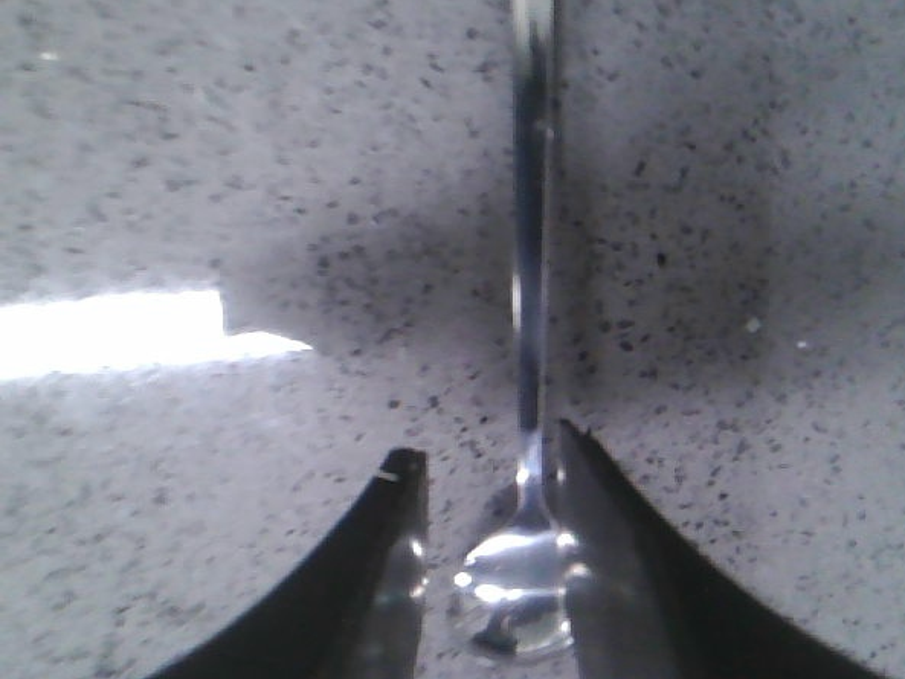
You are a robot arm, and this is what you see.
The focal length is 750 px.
For the arm to point straight at the spoon at pixel (530, 254), its up/down shift in the gripper's own frame is 0.022 m up.
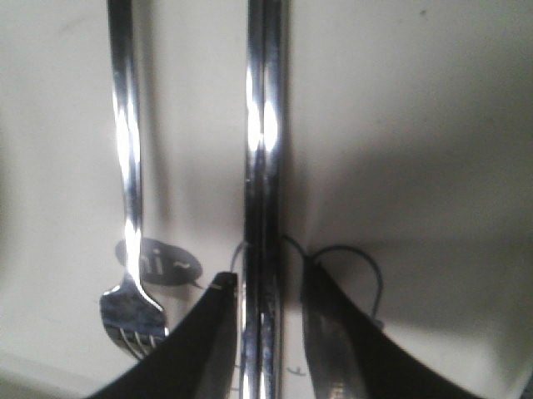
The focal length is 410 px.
For the arm to point straight at the chopsticks at pixel (263, 199), its up/down shift in the gripper's own frame is 0.026 m up.
